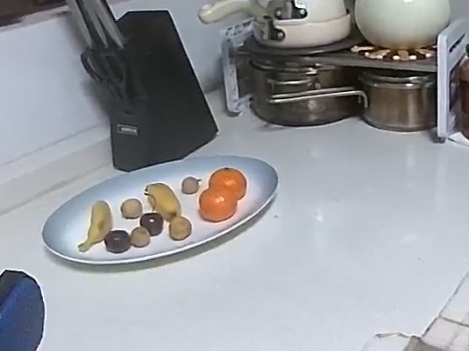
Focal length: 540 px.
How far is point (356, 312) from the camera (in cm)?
47.1
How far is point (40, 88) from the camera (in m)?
0.746
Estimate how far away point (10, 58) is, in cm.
69.8
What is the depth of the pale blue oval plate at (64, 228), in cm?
68.6
